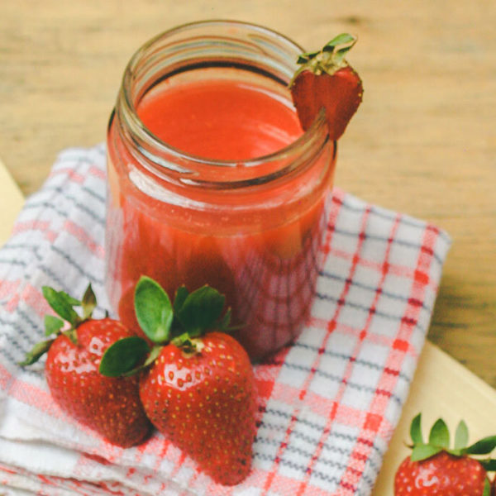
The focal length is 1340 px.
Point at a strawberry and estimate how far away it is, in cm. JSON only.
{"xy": [194, 378], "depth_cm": 38.9}
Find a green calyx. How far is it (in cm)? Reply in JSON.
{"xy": [167, 326], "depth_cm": 39.3}
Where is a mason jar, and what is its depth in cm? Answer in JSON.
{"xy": [217, 179], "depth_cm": 38.4}
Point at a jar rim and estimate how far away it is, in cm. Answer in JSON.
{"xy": [197, 158], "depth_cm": 37.9}
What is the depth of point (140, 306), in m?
0.394
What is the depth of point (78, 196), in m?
0.477
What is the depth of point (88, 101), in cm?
52.8
